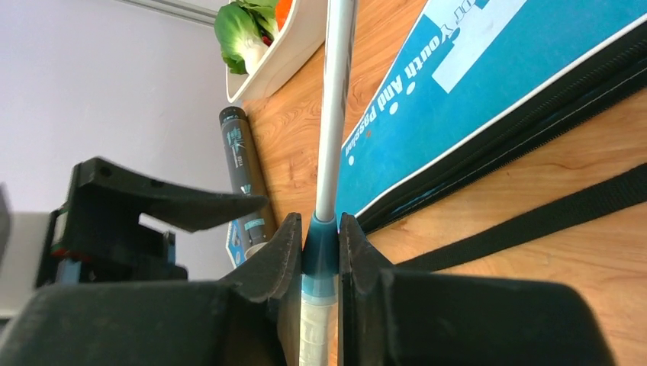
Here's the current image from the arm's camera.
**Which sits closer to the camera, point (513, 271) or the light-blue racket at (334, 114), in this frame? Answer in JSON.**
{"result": "light-blue racket at (334, 114)"}

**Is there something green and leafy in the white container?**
Yes, a leafy green vegetable.

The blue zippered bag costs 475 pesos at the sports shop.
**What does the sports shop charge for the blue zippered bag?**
The blue zippered bag costs 475 pesos.

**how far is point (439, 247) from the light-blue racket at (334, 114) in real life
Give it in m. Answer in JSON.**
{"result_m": 0.229}

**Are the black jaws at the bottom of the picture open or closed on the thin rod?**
Closed

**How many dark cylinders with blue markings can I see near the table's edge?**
There is one dark cylinder with blue markings.

